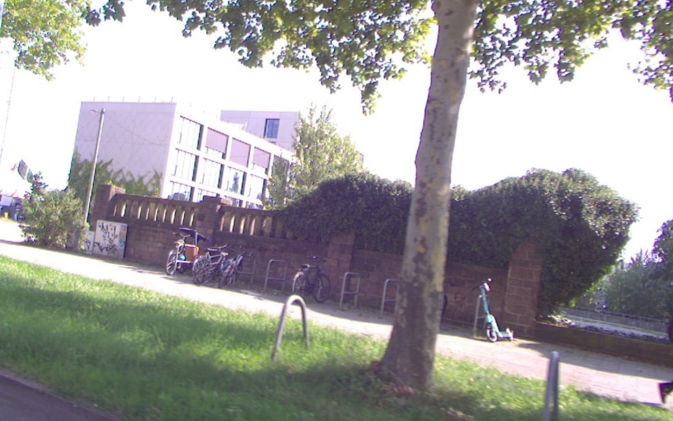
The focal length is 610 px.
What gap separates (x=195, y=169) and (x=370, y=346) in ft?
197

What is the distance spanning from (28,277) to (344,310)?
275 inches

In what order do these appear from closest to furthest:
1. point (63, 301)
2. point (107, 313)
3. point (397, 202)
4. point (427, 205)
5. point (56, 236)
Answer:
point (427, 205) < point (107, 313) < point (63, 301) < point (397, 202) < point (56, 236)

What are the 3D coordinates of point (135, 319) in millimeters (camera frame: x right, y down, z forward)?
(-2423, 1263, 7157)

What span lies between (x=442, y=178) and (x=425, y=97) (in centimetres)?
79

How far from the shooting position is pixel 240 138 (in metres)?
72.6

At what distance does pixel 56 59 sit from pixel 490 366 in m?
20.5

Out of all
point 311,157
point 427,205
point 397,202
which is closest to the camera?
point 427,205

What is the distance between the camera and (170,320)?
759 centimetres

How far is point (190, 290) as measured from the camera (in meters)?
13.3

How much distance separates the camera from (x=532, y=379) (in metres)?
8.23

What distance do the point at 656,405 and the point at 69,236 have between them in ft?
61.2

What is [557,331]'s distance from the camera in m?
14.1

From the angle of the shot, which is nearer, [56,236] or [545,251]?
[545,251]

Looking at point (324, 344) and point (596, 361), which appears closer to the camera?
point (324, 344)

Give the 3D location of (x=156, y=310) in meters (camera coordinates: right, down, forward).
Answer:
(-2.62, 1.40, 8.64)

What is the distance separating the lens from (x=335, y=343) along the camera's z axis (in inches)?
329

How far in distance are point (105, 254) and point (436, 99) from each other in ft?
53.9

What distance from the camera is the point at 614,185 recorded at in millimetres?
15422

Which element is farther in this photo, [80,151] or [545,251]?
[80,151]

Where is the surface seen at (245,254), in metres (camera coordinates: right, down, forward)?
(-2.73, 1.26, 18.01)

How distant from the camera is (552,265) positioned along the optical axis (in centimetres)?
1442

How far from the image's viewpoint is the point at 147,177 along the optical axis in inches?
2452
